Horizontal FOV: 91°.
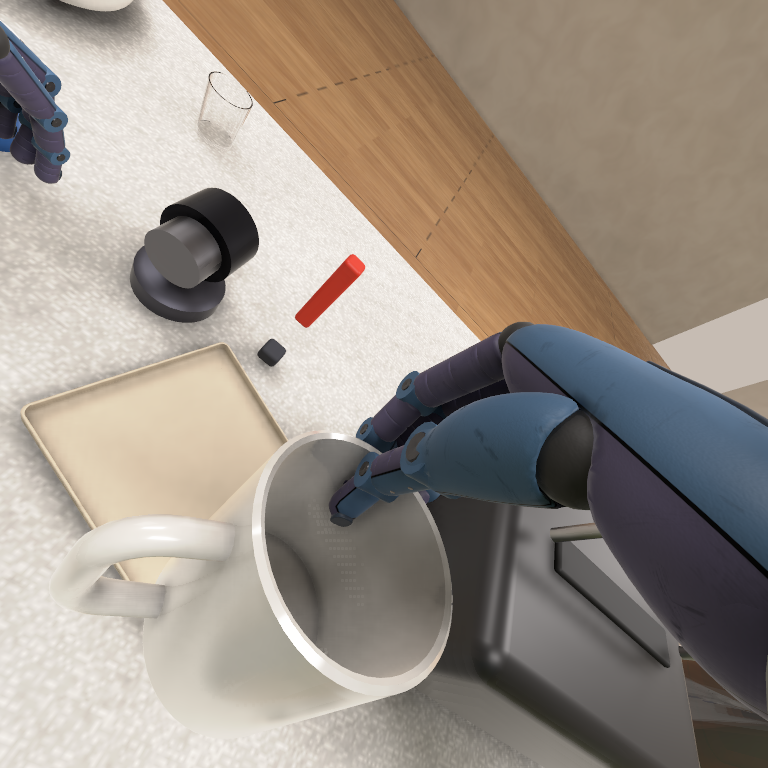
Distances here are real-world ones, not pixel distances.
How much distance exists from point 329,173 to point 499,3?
3999 mm

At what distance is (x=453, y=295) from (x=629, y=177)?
4098 millimetres

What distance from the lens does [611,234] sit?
5387 mm

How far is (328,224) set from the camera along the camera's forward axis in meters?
0.778

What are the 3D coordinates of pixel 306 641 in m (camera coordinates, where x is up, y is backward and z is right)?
(-0.066, -0.097, -0.020)

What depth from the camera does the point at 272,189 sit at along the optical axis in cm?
71.1

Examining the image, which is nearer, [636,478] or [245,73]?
[636,478]

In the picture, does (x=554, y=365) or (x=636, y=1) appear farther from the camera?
(x=636, y=1)

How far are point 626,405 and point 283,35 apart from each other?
3.484m

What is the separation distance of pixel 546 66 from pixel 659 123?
4.937 ft

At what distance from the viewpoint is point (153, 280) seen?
18.16 inches

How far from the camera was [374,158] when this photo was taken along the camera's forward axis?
8.764 ft

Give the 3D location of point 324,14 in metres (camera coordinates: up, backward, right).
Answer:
(3.045, -3.088, -0.490)

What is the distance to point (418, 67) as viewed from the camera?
4.120 metres

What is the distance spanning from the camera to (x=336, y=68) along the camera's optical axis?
284.4 cm

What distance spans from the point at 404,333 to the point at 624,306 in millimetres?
6537

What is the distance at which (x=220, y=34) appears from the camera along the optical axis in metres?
2.096

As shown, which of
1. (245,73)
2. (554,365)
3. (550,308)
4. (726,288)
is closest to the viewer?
(554,365)

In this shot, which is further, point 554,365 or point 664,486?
point 554,365

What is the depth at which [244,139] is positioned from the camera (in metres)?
0.716

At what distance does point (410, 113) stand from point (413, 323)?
3518 millimetres

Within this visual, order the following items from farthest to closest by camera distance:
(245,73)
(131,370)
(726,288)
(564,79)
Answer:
(726,288)
(564,79)
(245,73)
(131,370)

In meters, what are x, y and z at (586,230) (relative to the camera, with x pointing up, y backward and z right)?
(2.237, -5.461, 2.951)
